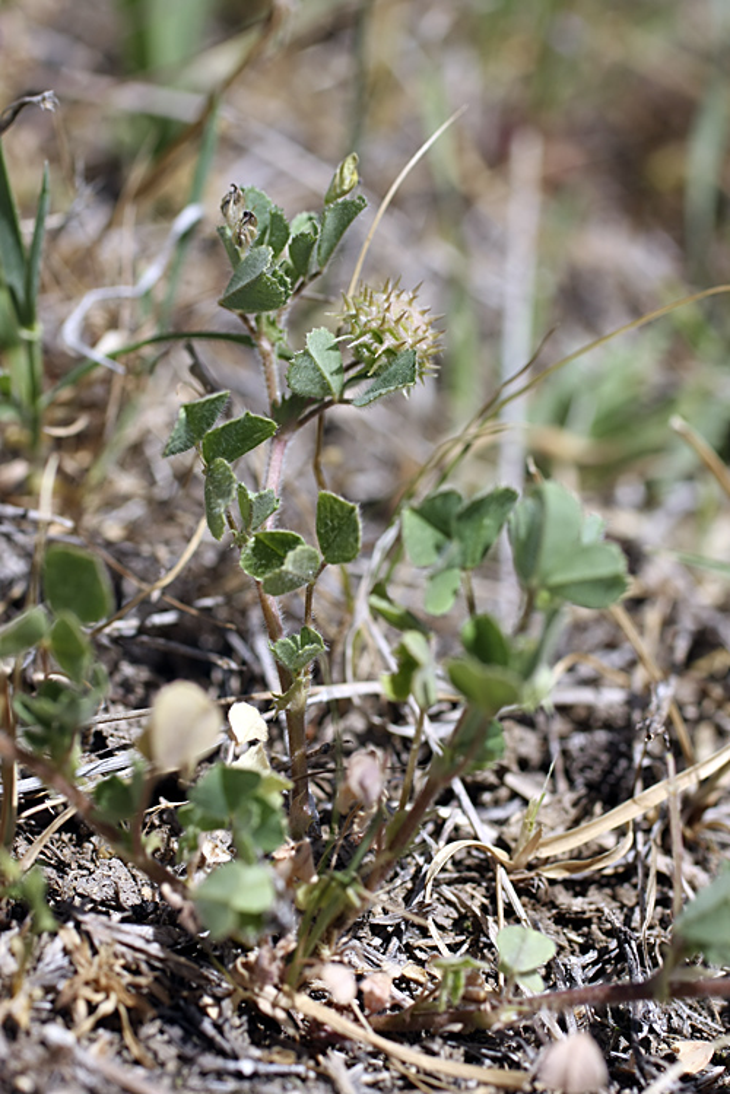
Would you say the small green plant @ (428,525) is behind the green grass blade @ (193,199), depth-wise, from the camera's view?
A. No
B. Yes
A
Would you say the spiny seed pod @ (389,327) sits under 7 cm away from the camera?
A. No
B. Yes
A
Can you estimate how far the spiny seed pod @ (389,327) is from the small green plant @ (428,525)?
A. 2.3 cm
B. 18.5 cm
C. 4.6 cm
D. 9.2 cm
A
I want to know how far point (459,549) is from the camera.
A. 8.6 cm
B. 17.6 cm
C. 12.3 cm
C
